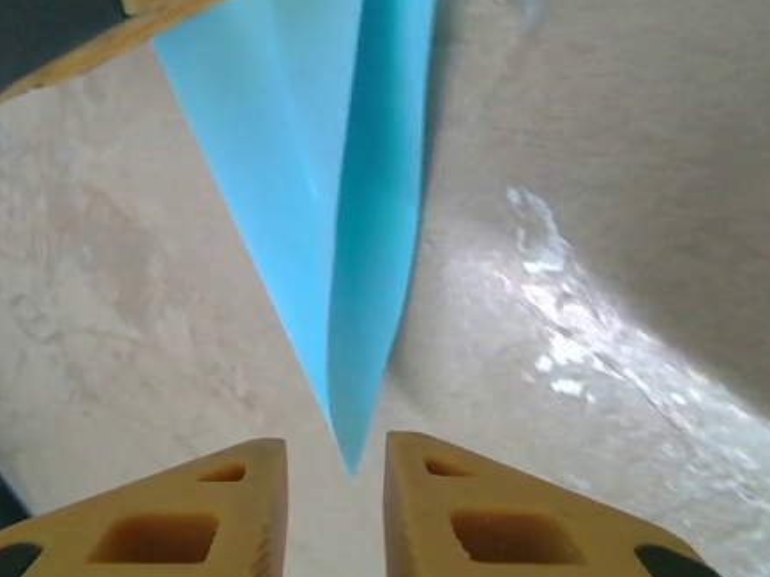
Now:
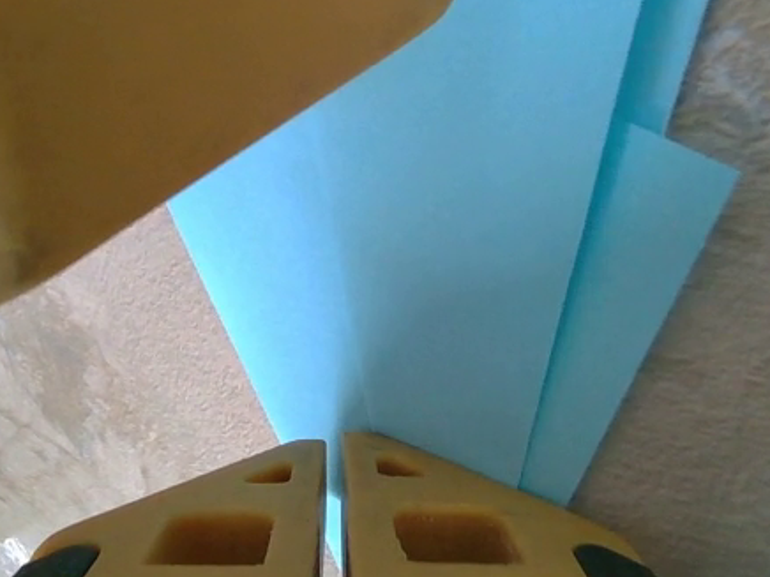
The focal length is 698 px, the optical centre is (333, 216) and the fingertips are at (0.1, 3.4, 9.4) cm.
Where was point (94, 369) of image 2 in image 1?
[156, 259]
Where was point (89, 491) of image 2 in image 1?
[152, 369]
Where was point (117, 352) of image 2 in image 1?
[171, 238]
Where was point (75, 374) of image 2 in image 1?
[142, 271]
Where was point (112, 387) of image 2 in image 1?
[168, 268]
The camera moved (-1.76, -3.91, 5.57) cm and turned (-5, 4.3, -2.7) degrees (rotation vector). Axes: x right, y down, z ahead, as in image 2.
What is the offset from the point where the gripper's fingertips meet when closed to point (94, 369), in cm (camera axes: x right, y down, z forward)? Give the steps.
Same point in image 1: (156, 259)
Lens distortion: small
With the camera's turn undone = (156, 259) rotated by (5, -4.3, 2.7) degrees = (99, 188)
Shift in y = 188 - 369 = -181 px
Pixels from centre = 188 - 216 = -28 px
Depth = (focal length * move down - pixels from centre * move ahead) / shift = (698 * (-3.91) - (-28) * 5.57) / (-181) = (-2729.18 - (-155.96)) / (-181) = -2573.22 / (-181) = 14.2 cm
Right of the camera = (x - centre x) * depth / focal length = (94 - 333) * 14.2 / 698 = -4.9 cm
Down from the camera = (y - centre y) * depth / focal length = (369 - 216) * 14.2 / 698 = 3.1 cm
From the fingertips = (right, down, depth) - fingertips = (-4.9, 3.1, 14.2) - (0.1, 3.4, 9.4) = (-5.0, -0.3, 4.8) cm
Between the fingers? no
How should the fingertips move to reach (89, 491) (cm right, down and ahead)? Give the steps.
Same point in image 1: (152, 369)
Lens distortion: small
With the camera's turn undone = (152, 369) rotated by (5, -4.3, 2.7) degrees = (92, 299)
Shift in y = 299 - 491 = -192 px
Pixels from centre = 299 - 216 = 83 px
Depth = (focal length * move down - pixels from centre * move ahead) / shift = (698 * (-3.91) - 83 * 5.57) / (-192) = (-2729.18 - 462.31) / (-192) = -3191.49 / (-192) = 16.6 cm
Right of the camera = (x - centre x) * depth / focal length = (89 - 333) * 16.6 / 698 = -5.8 cm
Down from the camera = (y - centre y) * depth / focal length = (491 - 216) * 16.6 / 698 = 6.5 cm
From the fingertips = (right, down, depth) - fingertips = (-5.8, 6.5, 16.6) - (0.1, 3.4, 9.4) = (-5.9, 3.1, 7.2) cm
Between the fingers? no
